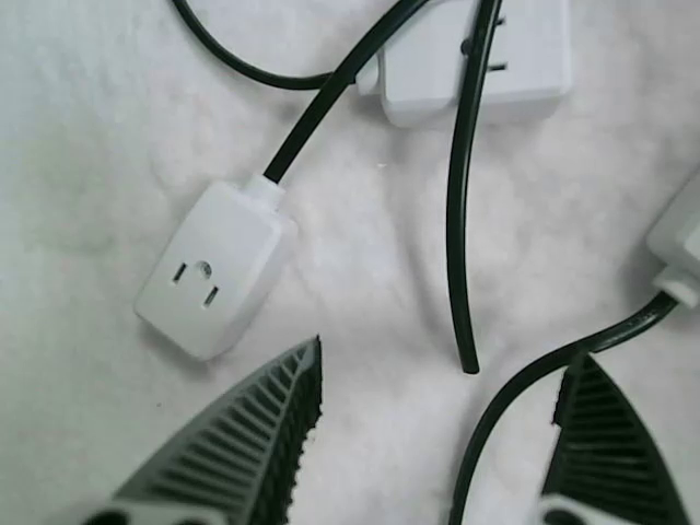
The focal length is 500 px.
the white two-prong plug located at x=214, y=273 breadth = 28 mm
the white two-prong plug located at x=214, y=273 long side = 49 mm
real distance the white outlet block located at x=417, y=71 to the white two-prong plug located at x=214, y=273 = 70 mm
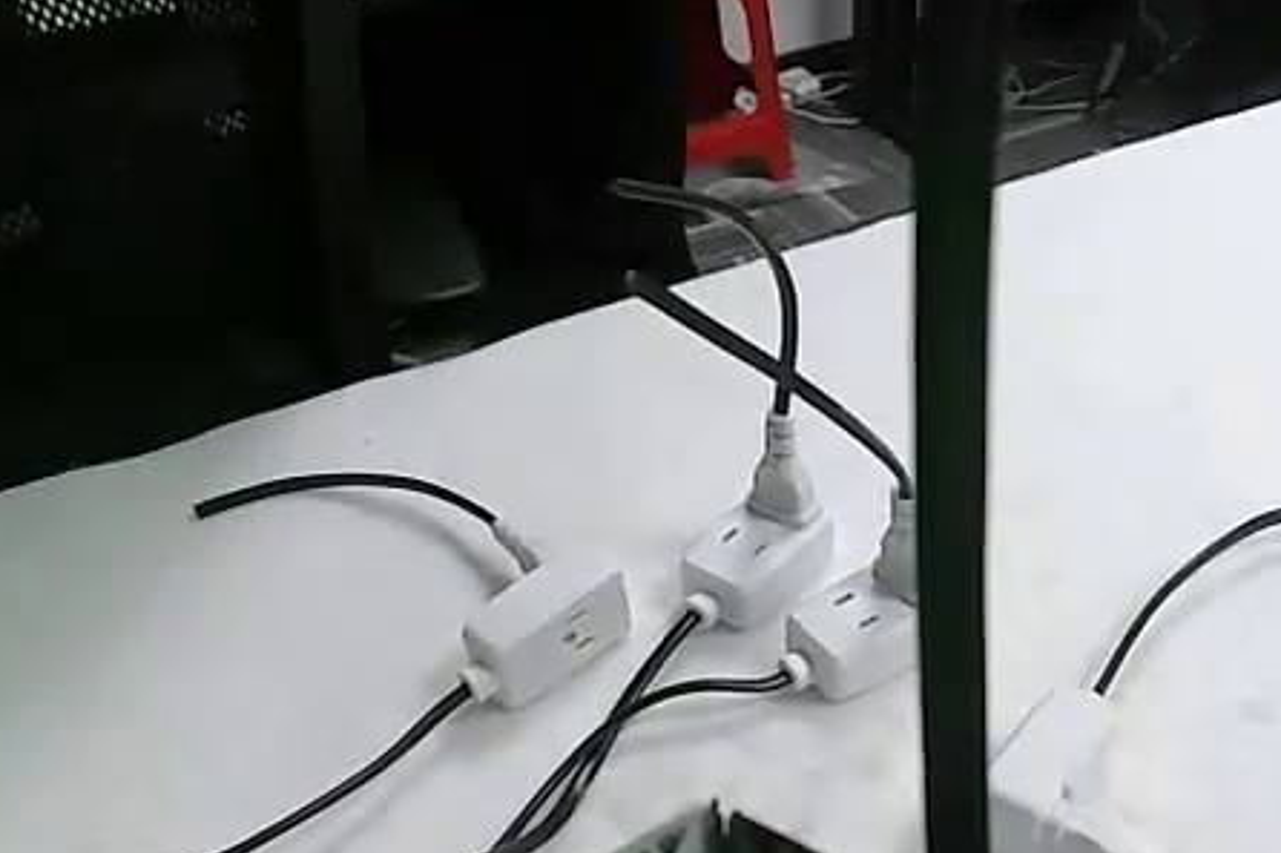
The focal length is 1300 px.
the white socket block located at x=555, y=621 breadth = 28 mm
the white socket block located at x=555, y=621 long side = 50 mm
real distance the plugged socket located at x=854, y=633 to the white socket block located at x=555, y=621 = 80 mm
